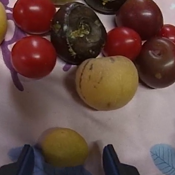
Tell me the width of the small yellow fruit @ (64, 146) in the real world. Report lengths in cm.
3.0cm
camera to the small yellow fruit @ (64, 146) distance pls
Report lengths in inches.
4.3in
